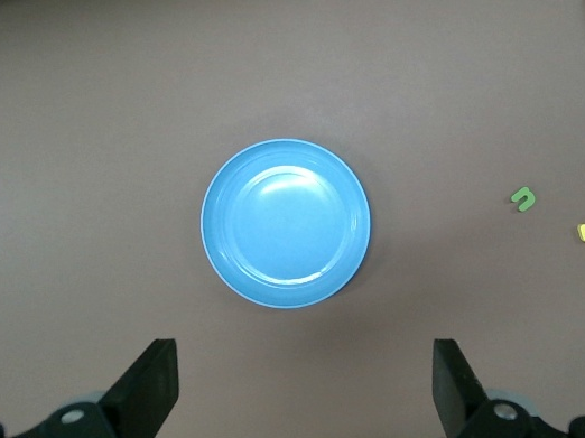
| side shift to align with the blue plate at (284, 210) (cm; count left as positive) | 5.0 |
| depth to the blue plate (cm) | 52.1 |
